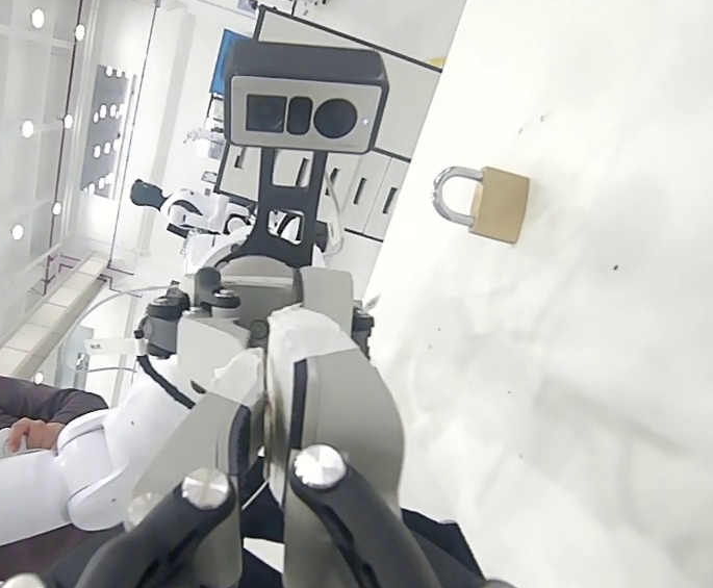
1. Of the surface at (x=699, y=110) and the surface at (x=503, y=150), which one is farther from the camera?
the surface at (x=503, y=150)
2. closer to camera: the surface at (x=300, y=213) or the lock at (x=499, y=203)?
the surface at (x=300, y=213)
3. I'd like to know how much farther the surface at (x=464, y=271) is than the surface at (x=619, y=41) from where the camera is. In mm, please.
approx. 98 mm
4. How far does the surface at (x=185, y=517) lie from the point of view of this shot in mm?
approx. 76 mm
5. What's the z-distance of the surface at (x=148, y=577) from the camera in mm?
approx. 68 mm
